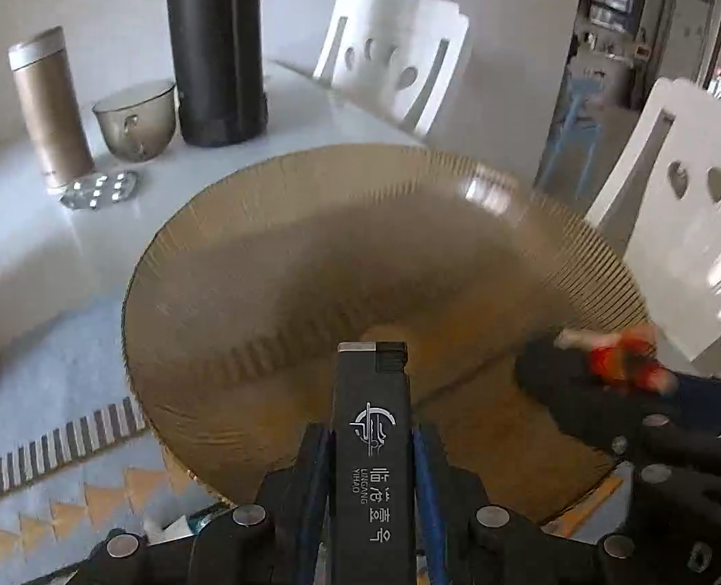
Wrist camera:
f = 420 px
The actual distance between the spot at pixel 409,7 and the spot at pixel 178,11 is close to 15.1 inches.
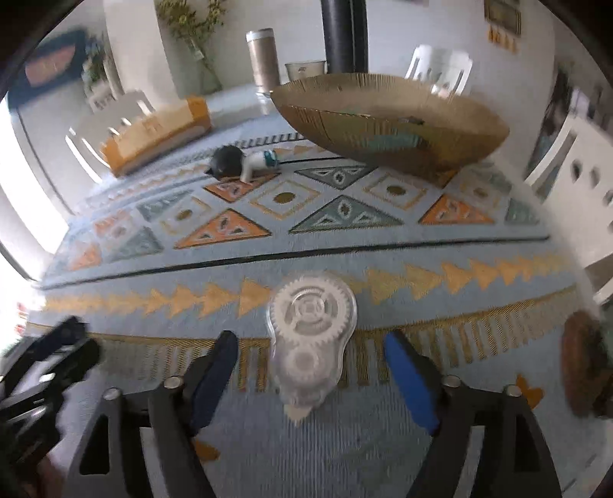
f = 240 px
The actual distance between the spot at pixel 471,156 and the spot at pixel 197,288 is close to 9.1 inches.
